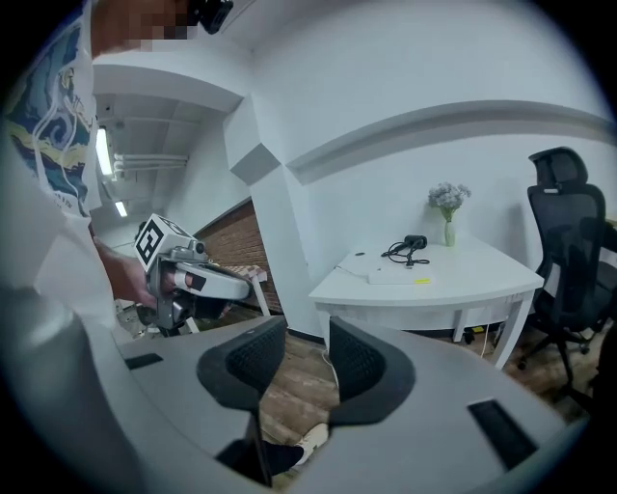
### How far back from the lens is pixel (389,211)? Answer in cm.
around 85.8 cm

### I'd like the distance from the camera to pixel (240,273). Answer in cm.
around 133.0 cm

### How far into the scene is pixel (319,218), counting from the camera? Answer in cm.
around 112.8 cm

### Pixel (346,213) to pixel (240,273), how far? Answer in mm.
around 1109 mm

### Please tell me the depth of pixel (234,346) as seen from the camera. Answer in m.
around 0.052 m

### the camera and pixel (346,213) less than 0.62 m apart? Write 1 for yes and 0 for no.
0

